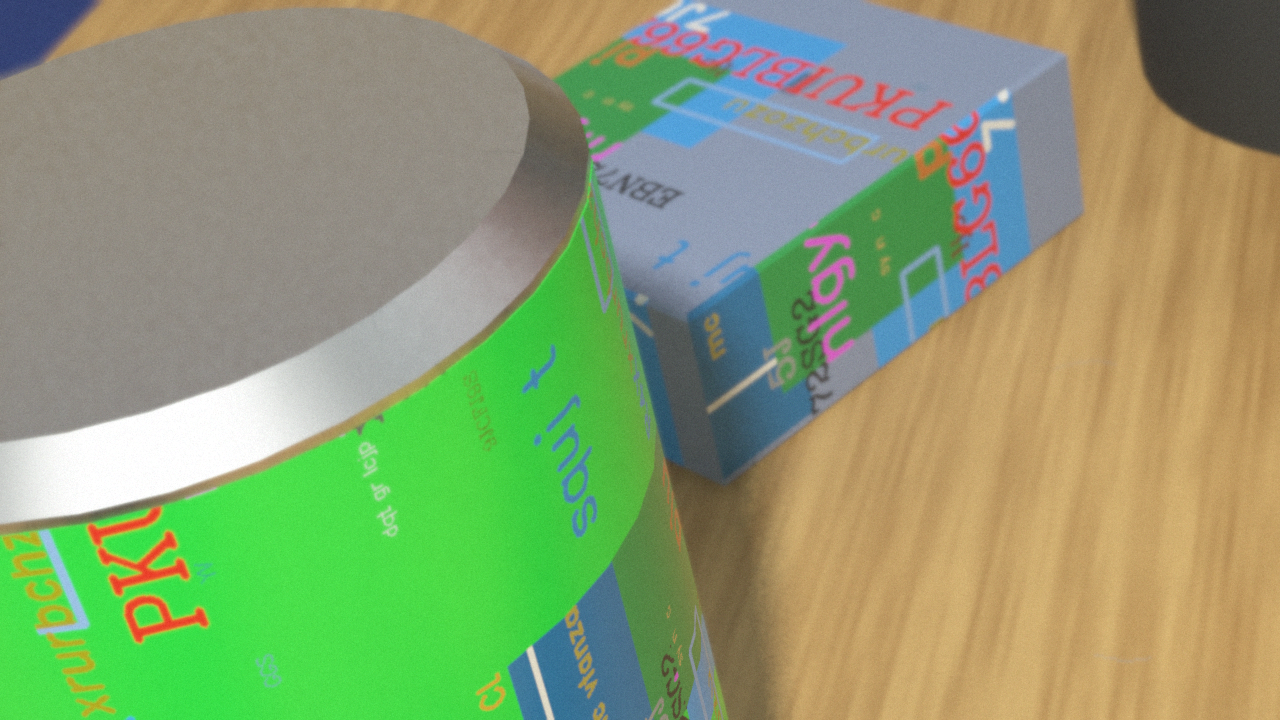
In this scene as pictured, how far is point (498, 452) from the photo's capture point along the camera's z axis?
173mm

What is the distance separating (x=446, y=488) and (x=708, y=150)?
0.18 meters

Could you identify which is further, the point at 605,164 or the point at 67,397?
the point at 605,164

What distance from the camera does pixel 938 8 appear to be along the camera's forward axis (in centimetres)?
43.1

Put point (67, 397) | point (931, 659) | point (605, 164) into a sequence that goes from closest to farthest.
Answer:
point (67, 397) < point (931, 659) < point (605, 164)

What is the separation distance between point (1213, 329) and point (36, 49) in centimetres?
206.5

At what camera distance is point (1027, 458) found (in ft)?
1.04

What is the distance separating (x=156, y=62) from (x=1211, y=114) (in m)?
0.21

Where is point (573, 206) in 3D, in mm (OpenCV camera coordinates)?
(-5, -12, 181)

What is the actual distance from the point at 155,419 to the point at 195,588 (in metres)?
0.01

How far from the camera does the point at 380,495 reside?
16.7 centimetres

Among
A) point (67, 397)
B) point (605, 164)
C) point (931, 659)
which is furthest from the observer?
point (605, 164)

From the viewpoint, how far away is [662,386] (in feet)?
1.05

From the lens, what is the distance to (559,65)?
1.454 feet

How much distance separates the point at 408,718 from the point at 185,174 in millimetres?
49

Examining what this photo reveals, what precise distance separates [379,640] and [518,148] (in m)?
0.04

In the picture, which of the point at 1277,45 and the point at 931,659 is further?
the point at 1277,45

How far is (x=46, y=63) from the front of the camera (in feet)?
0.70

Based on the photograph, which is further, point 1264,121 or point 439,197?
point 1264,121

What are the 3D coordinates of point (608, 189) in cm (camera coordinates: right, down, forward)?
(-0.5, -2.5, 34.0)

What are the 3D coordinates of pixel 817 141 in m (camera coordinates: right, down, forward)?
(0.026, -0.032, 0.339)

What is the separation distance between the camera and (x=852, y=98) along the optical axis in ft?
1.14

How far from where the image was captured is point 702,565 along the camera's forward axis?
1.020 ft
